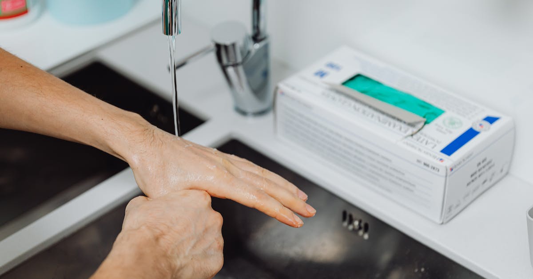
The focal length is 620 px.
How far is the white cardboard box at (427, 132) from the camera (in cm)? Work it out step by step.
Edges: (277, 84), (499, 180)
Actual span ≈ 36.0 cm
Span in pixels = √((499 − 277)² + (180 − 84)²) = 242 px
Distance from the camera = focal length × actual span ÷ span in pixels = 620 × 36.0 ÷ 242 = 92.2 cm
